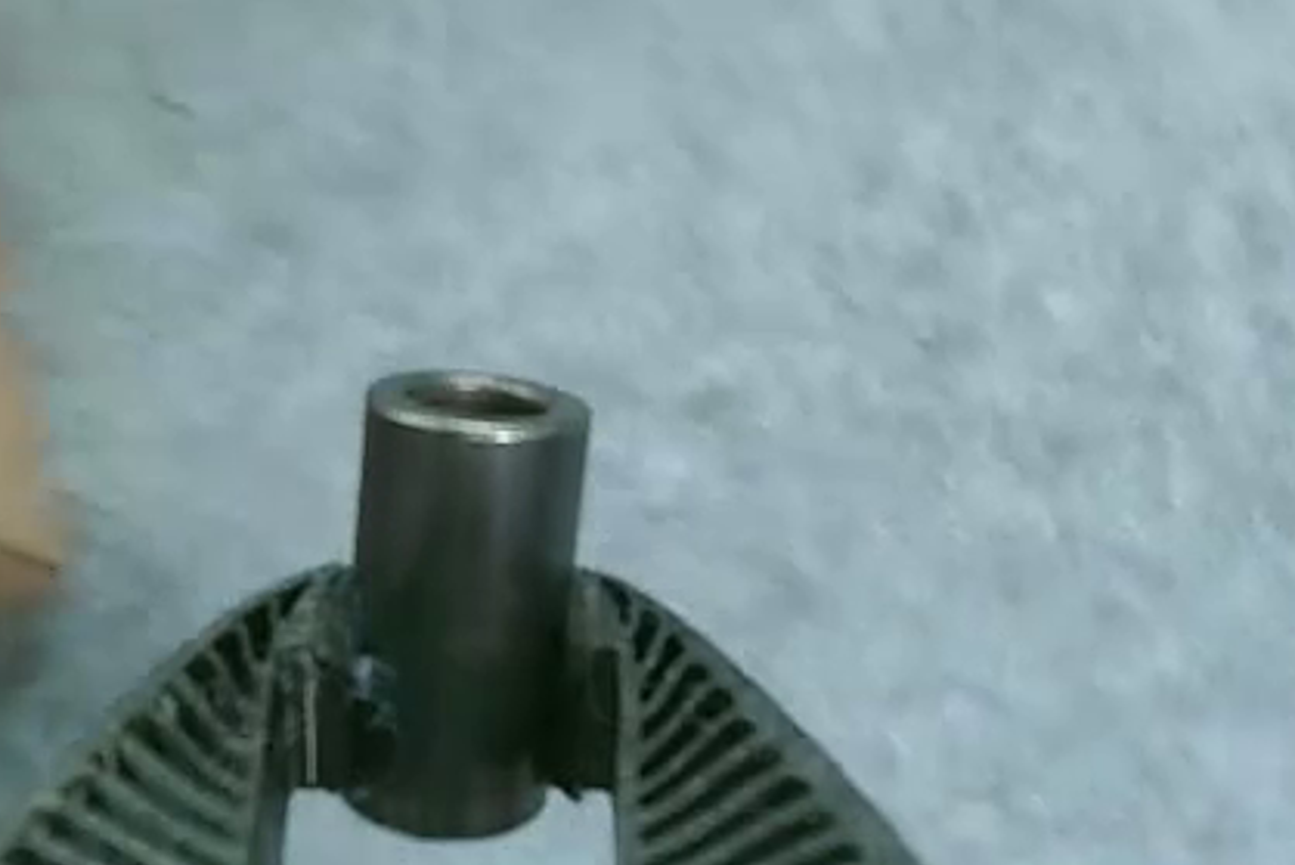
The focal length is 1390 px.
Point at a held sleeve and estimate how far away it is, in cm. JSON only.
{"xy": [472, 510], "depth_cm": 11.5}
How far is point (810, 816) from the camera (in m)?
0.09
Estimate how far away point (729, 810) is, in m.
0.09
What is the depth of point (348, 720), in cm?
11.7
